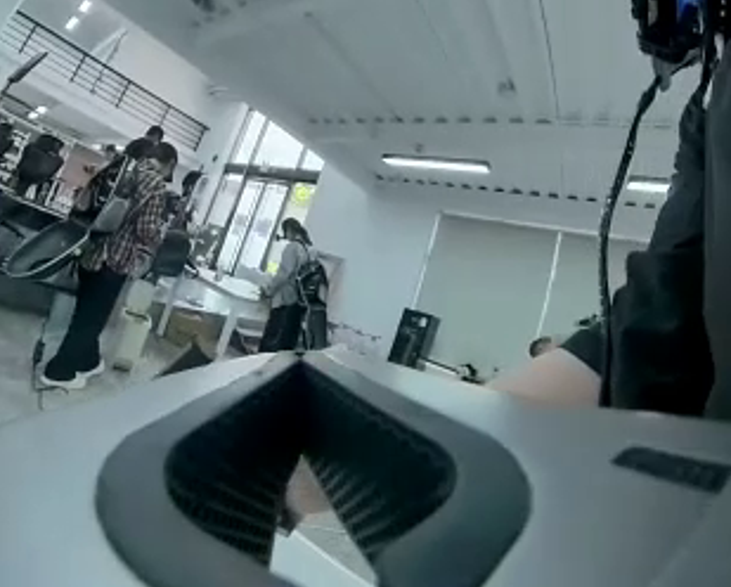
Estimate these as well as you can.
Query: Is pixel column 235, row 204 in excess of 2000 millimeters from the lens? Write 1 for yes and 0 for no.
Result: 1
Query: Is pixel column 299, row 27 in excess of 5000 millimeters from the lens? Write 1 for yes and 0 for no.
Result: 0
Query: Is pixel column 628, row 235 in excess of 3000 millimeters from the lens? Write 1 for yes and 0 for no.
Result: 1
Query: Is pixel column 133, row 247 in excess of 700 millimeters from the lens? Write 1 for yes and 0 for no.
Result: 1
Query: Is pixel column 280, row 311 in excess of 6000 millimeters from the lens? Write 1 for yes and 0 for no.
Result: 0
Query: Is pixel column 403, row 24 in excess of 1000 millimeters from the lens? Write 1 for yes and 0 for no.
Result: 1
